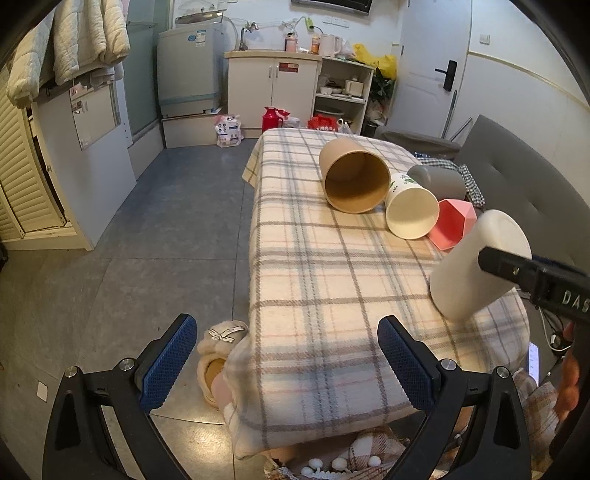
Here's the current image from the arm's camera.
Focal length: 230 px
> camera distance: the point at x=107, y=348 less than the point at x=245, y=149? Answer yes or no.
yes
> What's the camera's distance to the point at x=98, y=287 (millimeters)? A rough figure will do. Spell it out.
six hundred ninety-six millimetres
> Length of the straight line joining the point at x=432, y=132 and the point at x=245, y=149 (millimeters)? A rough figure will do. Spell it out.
one thousand four hundred forty-five millimetres
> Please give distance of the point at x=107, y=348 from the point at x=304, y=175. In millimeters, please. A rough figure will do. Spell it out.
eight hundred thirteen millimetres
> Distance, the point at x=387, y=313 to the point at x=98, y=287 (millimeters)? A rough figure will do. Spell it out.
one thousand fourteen millimetres
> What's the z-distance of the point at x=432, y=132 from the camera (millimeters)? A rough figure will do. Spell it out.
one thousand two hundred forty-two millimetres
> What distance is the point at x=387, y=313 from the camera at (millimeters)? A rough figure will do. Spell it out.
one hundred ninety millimetres
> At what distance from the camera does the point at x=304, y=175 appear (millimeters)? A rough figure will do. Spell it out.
three hundred forty-four millimetres
